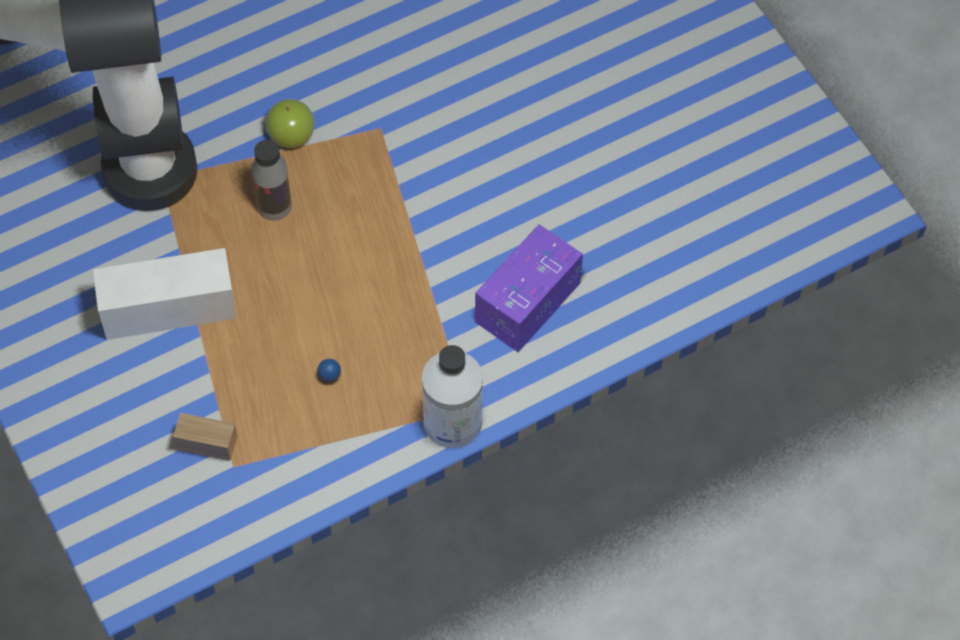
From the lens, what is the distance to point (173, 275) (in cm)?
259.6

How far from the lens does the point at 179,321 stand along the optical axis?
2.629 meters

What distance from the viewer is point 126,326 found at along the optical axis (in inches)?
102.98

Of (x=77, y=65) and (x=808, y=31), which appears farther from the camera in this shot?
(x=808, y=31)

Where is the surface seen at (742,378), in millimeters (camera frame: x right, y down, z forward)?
(402, 89, 3360)

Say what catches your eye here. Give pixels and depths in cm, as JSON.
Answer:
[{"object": "ball", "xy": [329, 370], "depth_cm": 258.7}]

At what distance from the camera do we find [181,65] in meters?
2.830

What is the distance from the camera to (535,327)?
8.620 ft

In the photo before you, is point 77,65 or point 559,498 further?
point 559,498

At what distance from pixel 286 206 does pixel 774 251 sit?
0.603 m

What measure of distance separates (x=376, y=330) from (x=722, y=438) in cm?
84.4

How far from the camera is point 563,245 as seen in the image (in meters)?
2.618

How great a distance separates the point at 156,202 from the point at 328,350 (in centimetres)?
29.2

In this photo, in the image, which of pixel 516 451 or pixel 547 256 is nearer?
pixel 547 256

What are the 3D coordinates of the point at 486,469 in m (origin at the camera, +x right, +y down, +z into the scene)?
(0.010, 0.223, 3.283)

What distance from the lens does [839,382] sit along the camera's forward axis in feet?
11.017

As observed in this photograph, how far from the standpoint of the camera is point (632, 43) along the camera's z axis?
2.851 metres

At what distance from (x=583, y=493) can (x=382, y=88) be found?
30.20 inches
